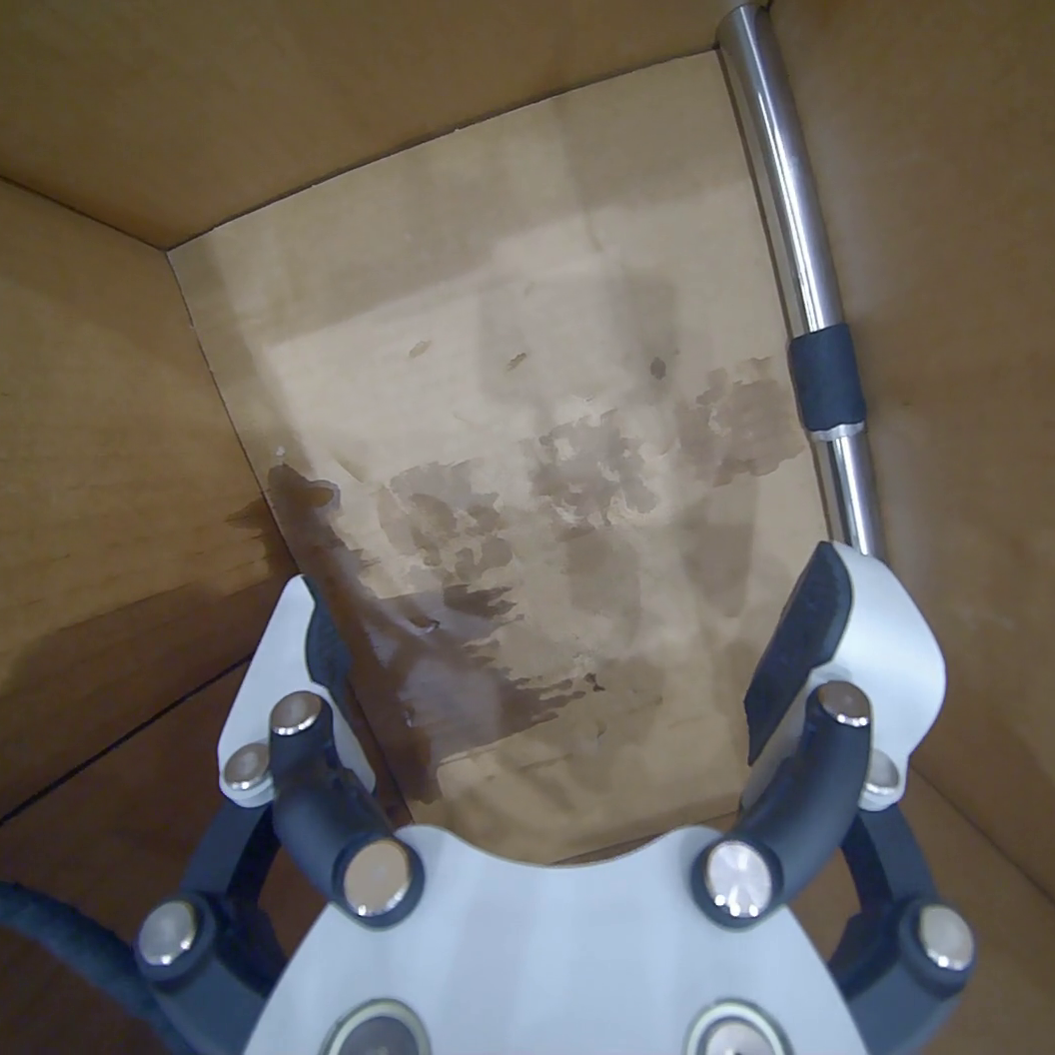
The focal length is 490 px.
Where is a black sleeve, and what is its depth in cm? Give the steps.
Location: (830, 381)
Opposite edges: (815, 331), (836, 428)
Apparent span = sqrt((836 - 815)^2 + (428 - 331)^2) = 99 px
True span ≈ 3.4 cm
Depth = focal length * true span / apparent span = 490 * 3.4 / 99 = 16.8 cm
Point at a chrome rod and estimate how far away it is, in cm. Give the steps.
Location: (791, 231)
Opposite edges: (779, 288), (836, 276)
Apparent span = sqrt((836 - 779)^2 + (288 - 276)^2) = 58 px
True span ≈ 1.8 cm
Depth = focal length * true span / apparent span = 490 * 1.8 / 58 = 15.2 cm
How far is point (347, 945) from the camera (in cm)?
5.2
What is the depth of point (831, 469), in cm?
17.4
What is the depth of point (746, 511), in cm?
18.6
